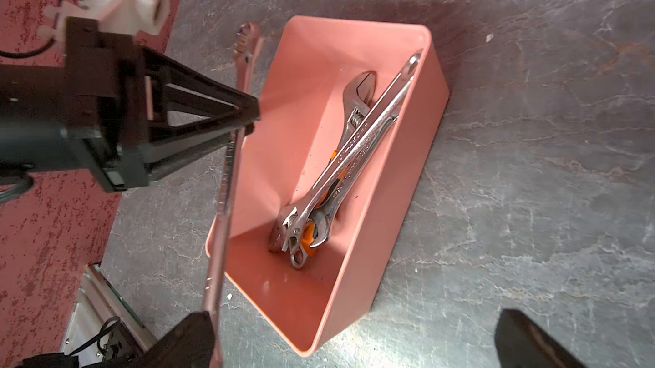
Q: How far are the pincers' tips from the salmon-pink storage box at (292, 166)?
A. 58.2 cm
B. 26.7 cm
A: B.
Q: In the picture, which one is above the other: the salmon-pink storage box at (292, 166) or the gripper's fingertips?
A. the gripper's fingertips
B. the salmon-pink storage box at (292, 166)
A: B.
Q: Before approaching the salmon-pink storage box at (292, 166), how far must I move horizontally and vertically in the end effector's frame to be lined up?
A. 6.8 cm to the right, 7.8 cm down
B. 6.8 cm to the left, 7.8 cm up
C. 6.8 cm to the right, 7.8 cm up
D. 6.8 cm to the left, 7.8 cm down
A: D.
